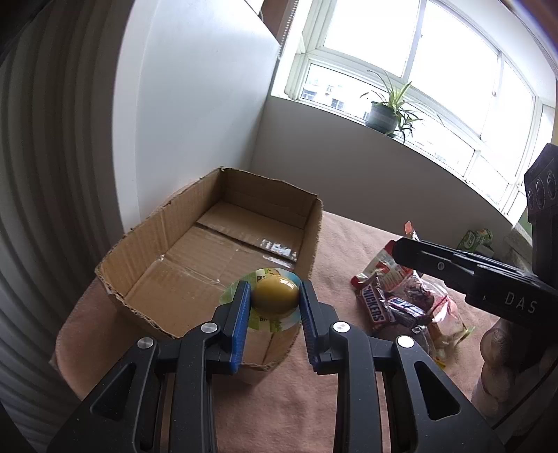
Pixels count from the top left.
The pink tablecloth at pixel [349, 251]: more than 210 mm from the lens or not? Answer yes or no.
yes
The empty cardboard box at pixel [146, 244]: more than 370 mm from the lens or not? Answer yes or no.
no
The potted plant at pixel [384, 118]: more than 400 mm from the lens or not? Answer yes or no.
yes
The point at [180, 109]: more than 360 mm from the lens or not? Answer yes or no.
no
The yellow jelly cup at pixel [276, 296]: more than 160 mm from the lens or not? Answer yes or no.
no
